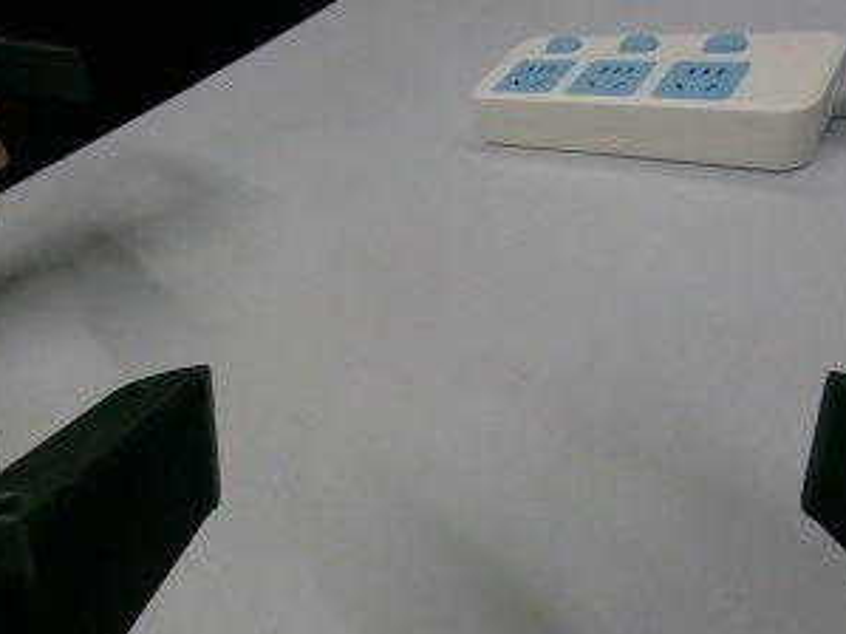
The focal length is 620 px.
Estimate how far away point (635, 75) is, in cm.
28.6
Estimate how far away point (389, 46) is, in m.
0.482
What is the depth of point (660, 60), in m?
0.288
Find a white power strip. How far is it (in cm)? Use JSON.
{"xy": [691, 97], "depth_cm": 26.0}
